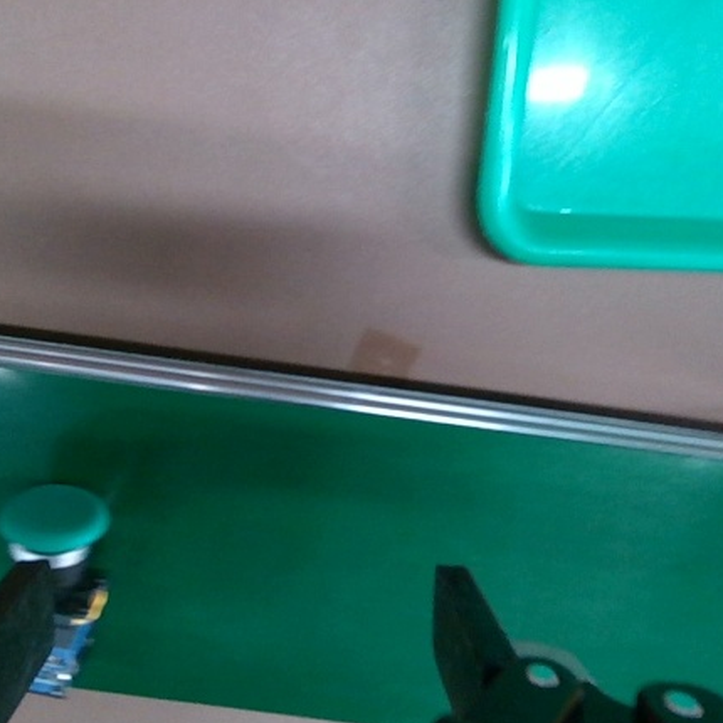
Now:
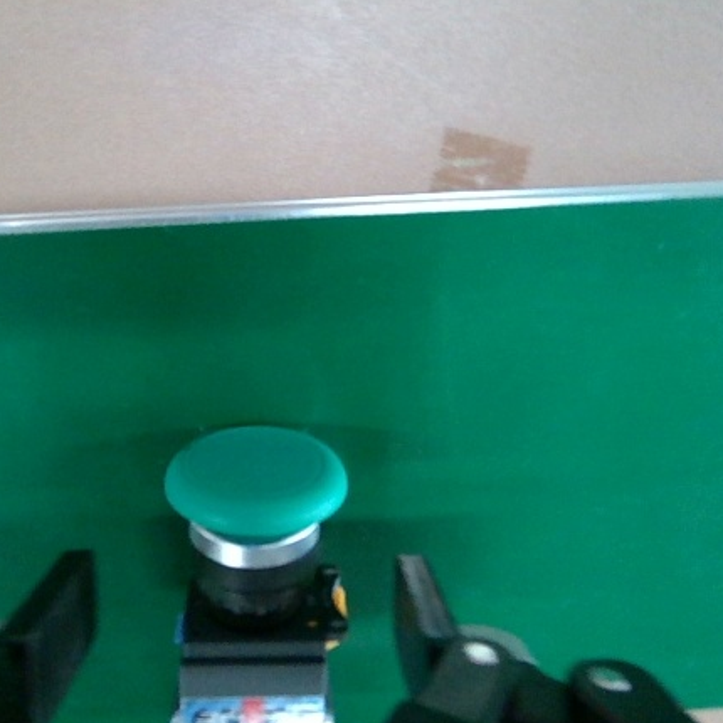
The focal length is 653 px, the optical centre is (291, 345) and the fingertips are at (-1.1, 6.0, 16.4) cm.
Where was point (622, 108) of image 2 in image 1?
[483, 334]
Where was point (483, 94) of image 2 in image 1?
[393, 311]
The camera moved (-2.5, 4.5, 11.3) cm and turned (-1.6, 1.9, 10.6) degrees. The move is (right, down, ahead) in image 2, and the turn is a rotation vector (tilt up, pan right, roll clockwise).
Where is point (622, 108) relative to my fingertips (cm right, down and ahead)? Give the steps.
In image 1: (483, 334)
Lens distortion: small
Corrected for the turn = (483, 334) rotated by (1.6, -1.9, -10.6) degrees = (453, 283)
Disparity in y = 283 - 108 = 175 px
Pixels from centre = 283 - 345 = -62 px
Depth = (focal length * move down - pixels from centre * move ahead) / disparity = (653 * 4.5 - (-62) * 11.3) / 175 = (2938.5 - (-700.6)) / 175 = 3639.1 / 175 = 20.8 cm
Right of the camera ≈ 10.7 cm
Down from the camera ≈ -7.6 cm
Offset = (right, down, depth) - fingertips = (10.7, -7.6, 20.8) - (-1.1, 6.0, 16.4) = (11.8, -13.6, 4.4) cm
Between the fingers? no
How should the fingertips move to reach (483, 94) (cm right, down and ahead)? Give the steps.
In image 1: (393, 311)
Lens distortion: small
Corrected for the turn = (393, 311) rotated by (1.6, -1.9, -10.6) degrees = (362, 277)
Disparity in y = 277 - 94 = 183 px
Pixels from centre = 277 - 345 = -68 px
Depth = (focal length * move down - pixels from centre * move ahead) / disparity = (653 * 4.5 - (-68) * 11.3) / 183 = (2938.5 - (-768.4)) / 183 = 3706.9 / 183 = 20.3 cm
Right of the camera = (x - centre x) * depth / focal length = (483 - 291) * 20.3 / 653 = 6.0 cm
Down from the camera = (y - centre y) * depth / focal length = (94 - 345) * 20.3 / 653 = -7.8 cm
Offset = (right, down, depth) - fingertips = (6.0, -7.8, 20.3) - (-1.1, 6.0, 16.4) = (7.1, -13.8, 3.9) cm
Between the fingers? no
